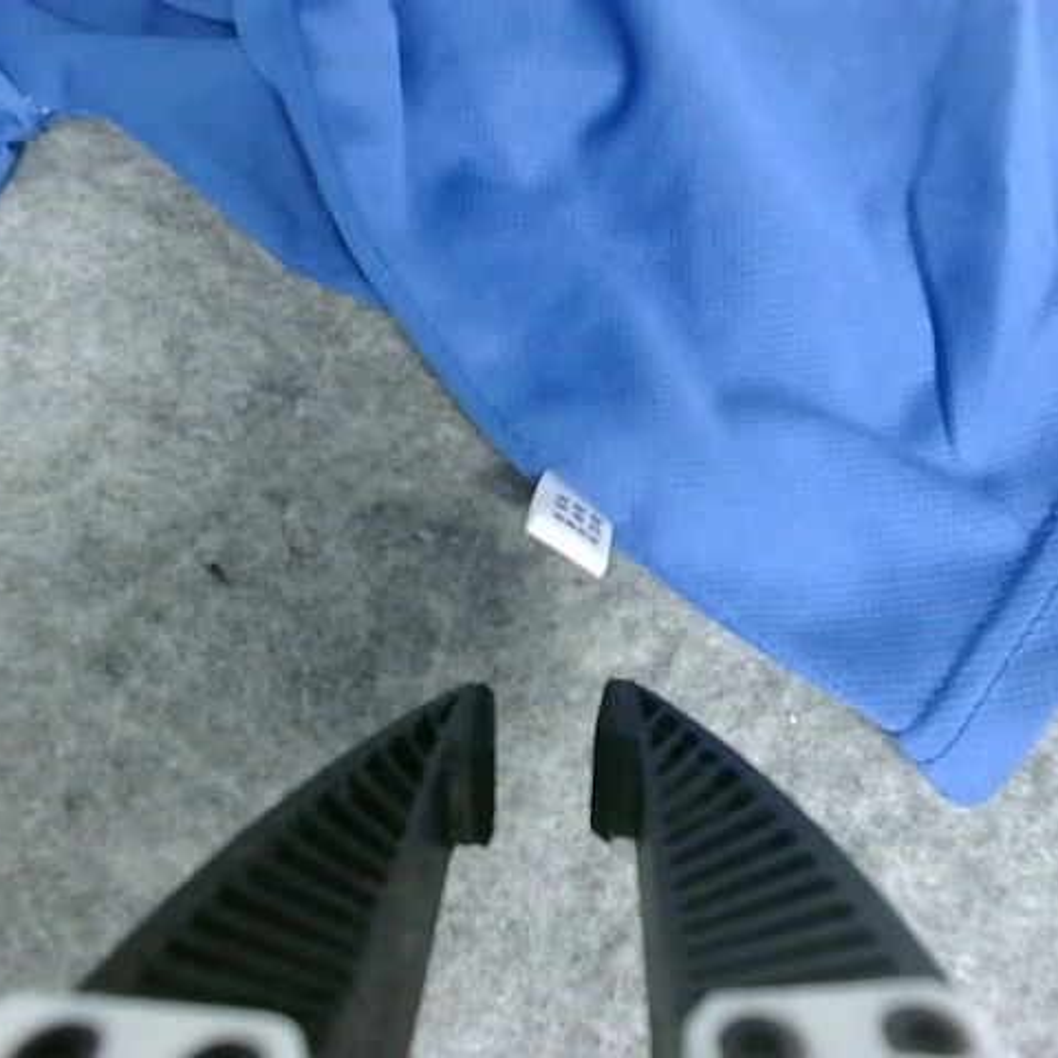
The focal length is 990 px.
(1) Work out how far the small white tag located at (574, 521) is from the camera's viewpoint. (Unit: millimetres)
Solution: Close to 168 mm.
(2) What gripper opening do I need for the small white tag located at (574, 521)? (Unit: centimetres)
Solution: I'd say 1.0 cm.
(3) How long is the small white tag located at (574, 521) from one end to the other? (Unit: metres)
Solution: I'd say 0.016 m.
